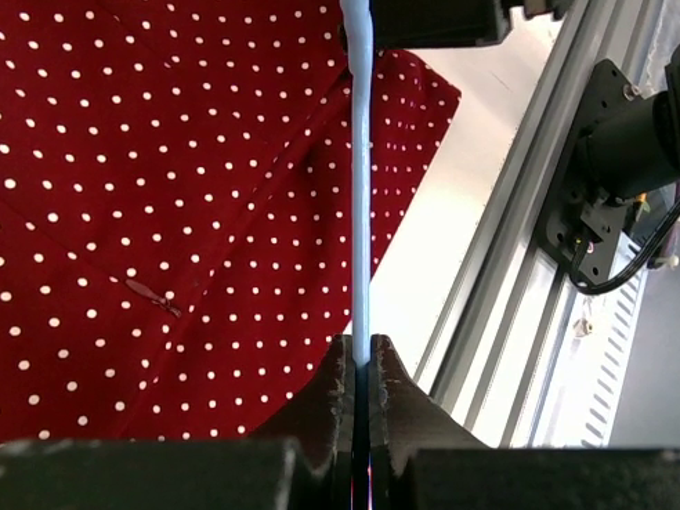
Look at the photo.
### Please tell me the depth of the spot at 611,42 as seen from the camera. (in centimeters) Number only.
46.8

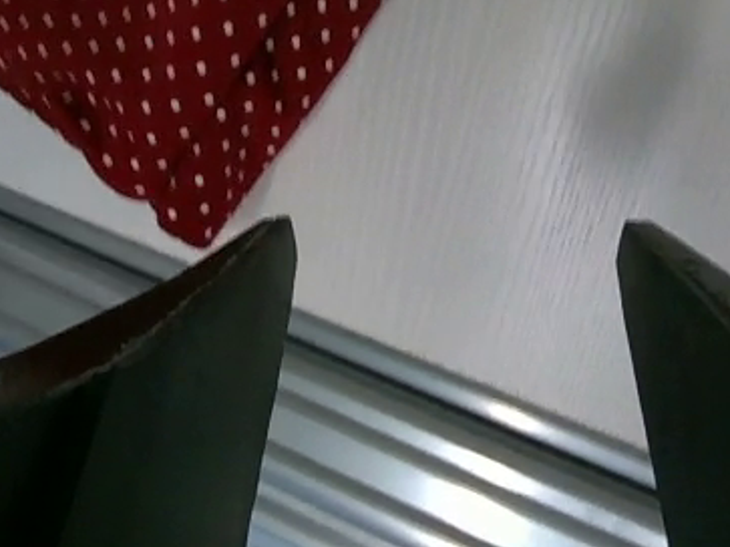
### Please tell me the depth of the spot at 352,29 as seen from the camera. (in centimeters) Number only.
30.1

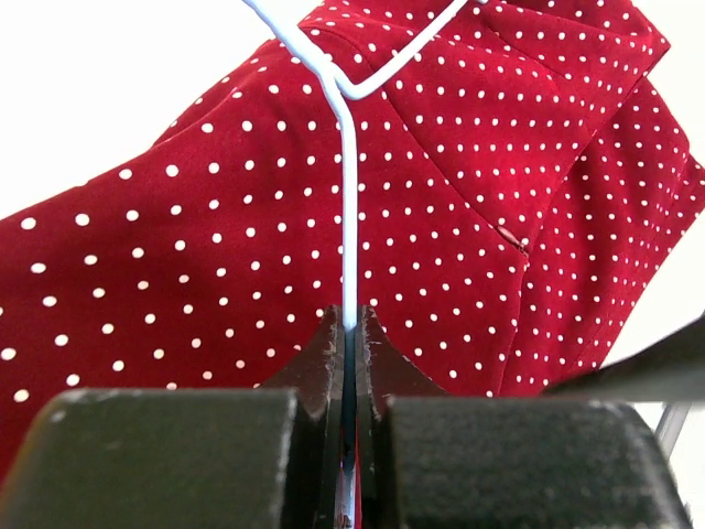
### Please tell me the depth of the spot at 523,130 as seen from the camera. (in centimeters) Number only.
22.7

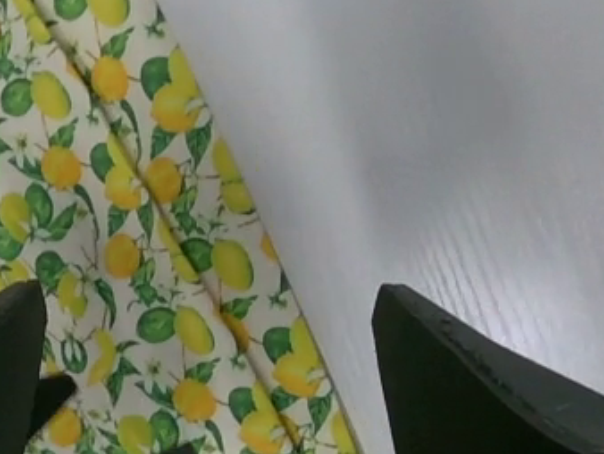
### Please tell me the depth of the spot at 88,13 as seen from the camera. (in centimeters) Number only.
32.6

